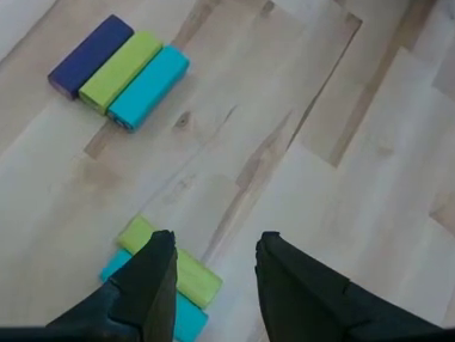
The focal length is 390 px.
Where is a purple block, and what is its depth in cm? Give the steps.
Position in the image: (87, 57)
Endpoints: (79, 45), (101, 65)
Apparent span = sqrt((101 - 79)^2 + (65 - 45)^2) = 30 px
Real span ≈ 2.4 cm
Distance from the camera = focal length * real span / apparent span = 390 * 2.4 / 30 = 31.2 cm
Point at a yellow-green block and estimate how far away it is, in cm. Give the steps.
Position in the image: (114, 75)
Endpoints: (108, 59), (132, 79)
Apparent span = sqrt((132 - 108)^2 + (79 - 59)^2) = 31 px
Real span ≈ 2.4 cm
Distance from the camera = focal length * real span / apparent span = 390 * 2.4 / 31 = 30.2 cm
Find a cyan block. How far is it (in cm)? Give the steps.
Position in the image: (164, 71)
Endpoints: (136, 76), (162, 99)
Apparent span = sqrt((162 - 136)^2 + (99 - 76)^2) = 35 px
Real span ≈ 2.6 cm
Distance from the camera = focal length * real span / apparent span = 390 * 2.6 / 35 = 29.0 cm
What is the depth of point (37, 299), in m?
0.26
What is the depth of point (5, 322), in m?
0.25
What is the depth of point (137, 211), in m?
0.28
